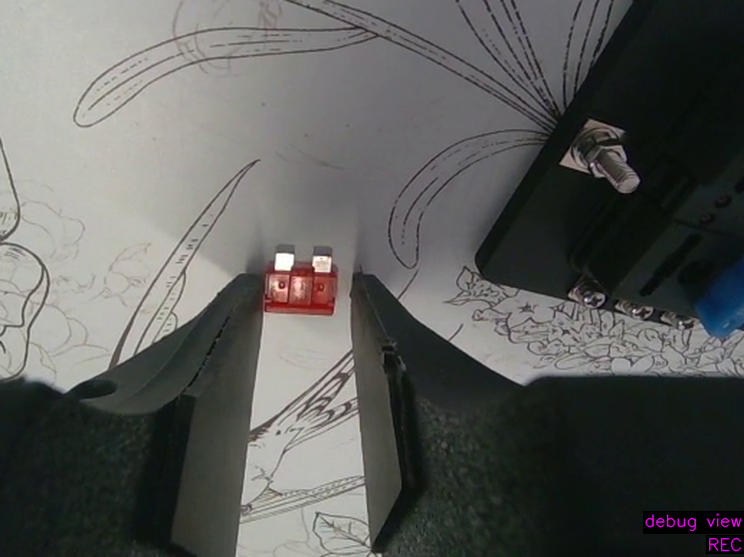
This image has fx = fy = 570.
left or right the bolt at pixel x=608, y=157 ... right
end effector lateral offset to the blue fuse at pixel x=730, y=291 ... 9.7 cm to the right
